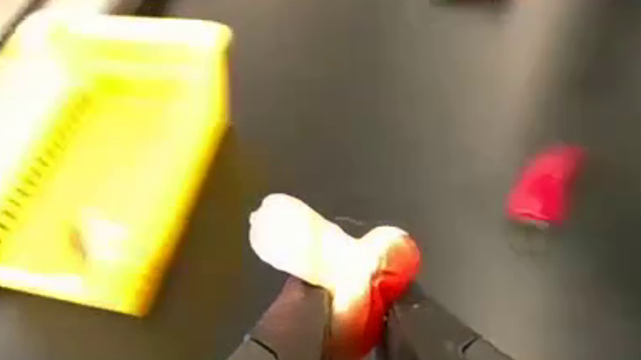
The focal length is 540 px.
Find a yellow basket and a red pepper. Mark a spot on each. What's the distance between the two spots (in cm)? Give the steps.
Yellow basket: pixel (89, 119), depth ≈ 32.0 cm
Red pepper: pixel (538, 200), depth ≈ 24.3 cm
Offset in the image plane ≈ 23.7 cm
Depth offset = 32.0 − 24.3 = 7.7 cm
Straight-line distance = √(offset in the image plane² + depth offset²) = √(23.7² + 7.7²) = 24.9 cm
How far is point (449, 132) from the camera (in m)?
0.280
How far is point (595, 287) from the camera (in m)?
0.222
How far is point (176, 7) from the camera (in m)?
0.376
